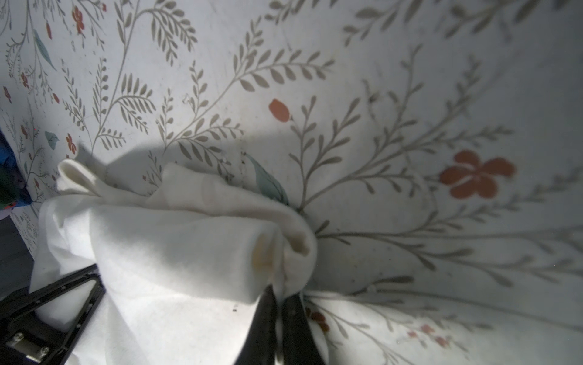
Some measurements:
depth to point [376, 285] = 8.1 centimetres
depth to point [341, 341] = 9.8 centimetres
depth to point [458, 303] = 6.9 centimetres
